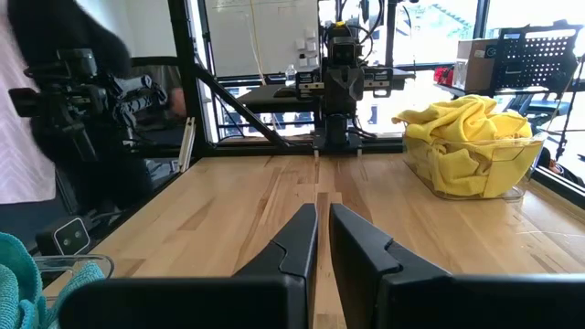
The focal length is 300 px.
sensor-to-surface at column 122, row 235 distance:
18 in
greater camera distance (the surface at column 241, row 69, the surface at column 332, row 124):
the surface at column 241, row 69
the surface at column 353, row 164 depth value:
27 in
